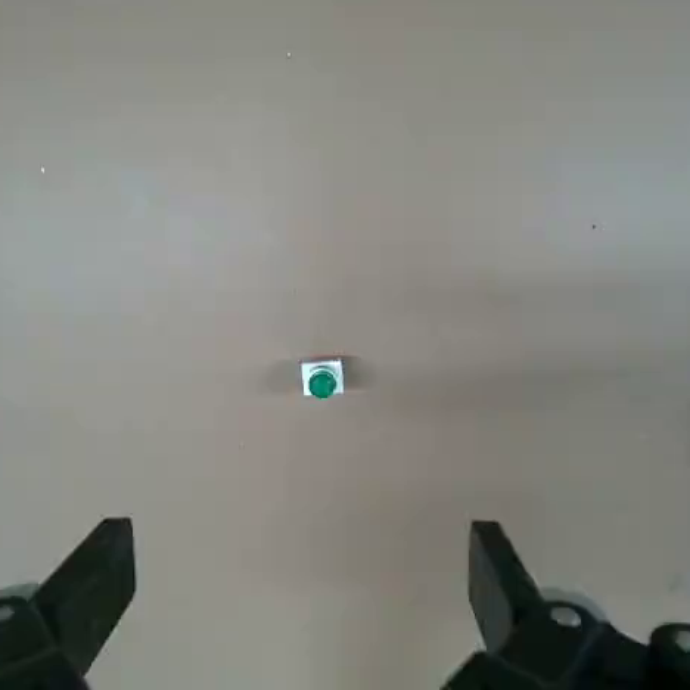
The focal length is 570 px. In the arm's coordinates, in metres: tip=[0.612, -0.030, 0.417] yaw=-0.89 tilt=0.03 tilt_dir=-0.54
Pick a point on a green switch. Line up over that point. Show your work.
Green switch: pixel (320, 381)
Where the gripper would land: (323, 346)
Gap right in the image ≈ -0.002 m
Gap up in the image ≈ -0.022 m
Image right, in the arm's axes = (cos(yaw), sin(yaw)) = (cos(-0.89), sin(-0.89)) = (0.629, -0.777)
Image up, in the arm's axes = (-sin(yaw), cos(yaw)) = (0.777, 0.629)
Move = gap right · image right + gap up · image up = -0.002 · (0.629, -0.777) + (-0.022) · (0.777, 0.629) = (-0.018, -0.012) m
Target = tip + move = (0.612, -0.030) + (-0.018, -0.012) = (0.594, -0.042) m
Distance to move = √((-0.018)² + (-0.012)²) = 0.022 m
Lined up already (within 0.02 m)? 0.022 ≥ 0.02, so no
